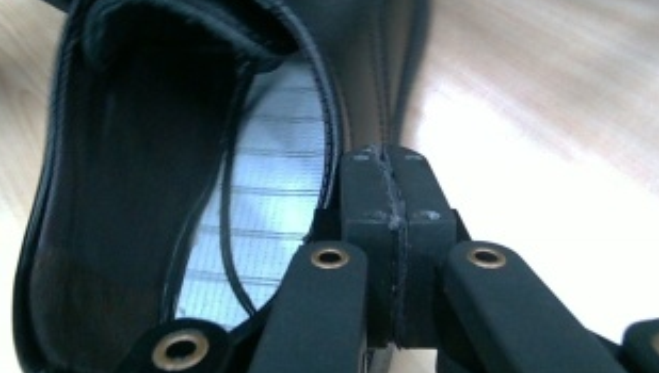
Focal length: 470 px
Of pixel (574, 11) and pixel (632, 263), the more remote from the camera is pixel (574, 11).
Relative to the camera, the shoe at (137, 169) sits at a depth of 6.7 in.
Measured from the camera, pixel (88, 188) is 5.8 in away.
The distance from the camera to pixel (143, 122) comes out to 6.6 in.
The range from the camera to pixel (579, 256) is 6.1 in.
The distance from the camera to pixel (18, 71) is 10.5 in.
The depth of pixel (638, 301) is 5.8 in.
